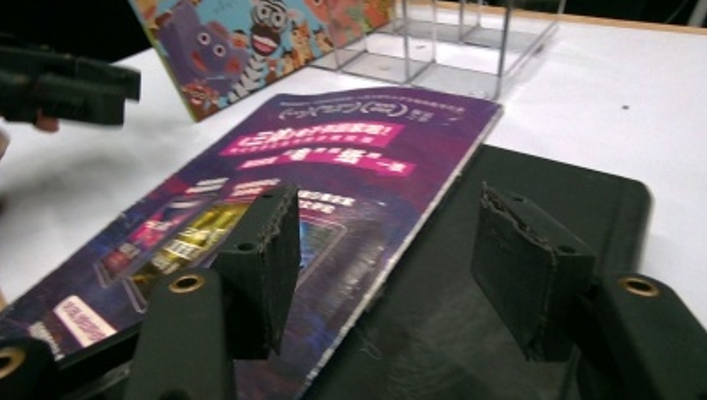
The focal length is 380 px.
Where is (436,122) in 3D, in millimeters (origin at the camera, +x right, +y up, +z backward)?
(45, 42, -209)

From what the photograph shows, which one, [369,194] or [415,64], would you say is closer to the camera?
[369,194]

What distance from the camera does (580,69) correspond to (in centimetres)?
32.0

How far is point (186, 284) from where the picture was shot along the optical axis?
0.224ft

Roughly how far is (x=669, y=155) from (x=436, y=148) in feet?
0.507

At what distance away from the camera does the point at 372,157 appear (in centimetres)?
19.3

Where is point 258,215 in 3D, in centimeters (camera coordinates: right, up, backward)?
(-2.1, -0.4, -8.5)

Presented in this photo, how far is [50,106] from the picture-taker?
21.8 centimetres

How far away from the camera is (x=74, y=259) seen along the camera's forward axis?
0.701ft

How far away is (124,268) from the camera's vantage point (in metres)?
0.189

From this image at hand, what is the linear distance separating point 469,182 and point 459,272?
2.08 inches

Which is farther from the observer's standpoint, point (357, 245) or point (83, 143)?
point (83, 143)

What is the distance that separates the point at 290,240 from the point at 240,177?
0.136 metres

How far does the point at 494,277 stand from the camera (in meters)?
0.093

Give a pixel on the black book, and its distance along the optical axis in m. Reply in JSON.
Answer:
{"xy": [529, 184], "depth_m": 0.174}

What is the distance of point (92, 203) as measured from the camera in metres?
0.274

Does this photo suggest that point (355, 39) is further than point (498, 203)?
Yes

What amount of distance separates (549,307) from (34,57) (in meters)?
0.321
